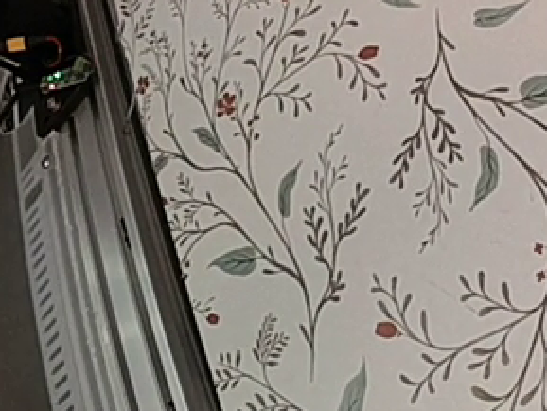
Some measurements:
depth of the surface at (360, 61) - 30.8 cm.
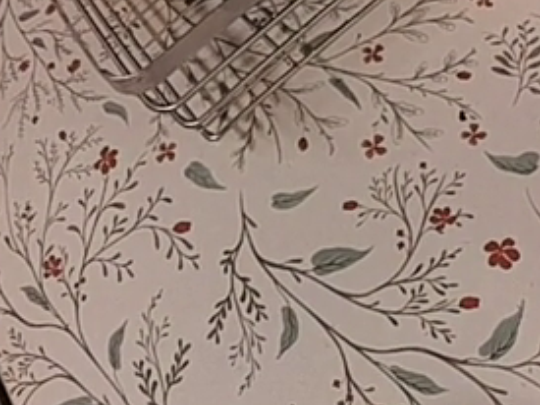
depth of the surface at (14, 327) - 40.7 cm.
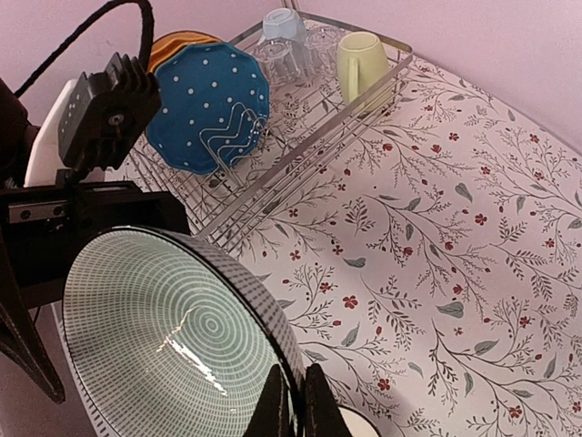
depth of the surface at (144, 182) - 53.5 cm.
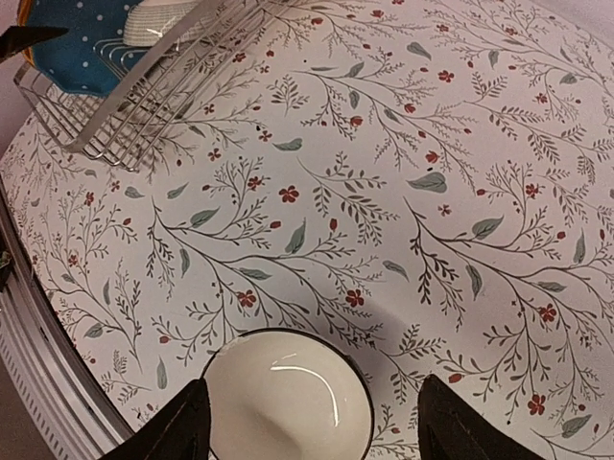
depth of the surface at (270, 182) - 29.0 cm.
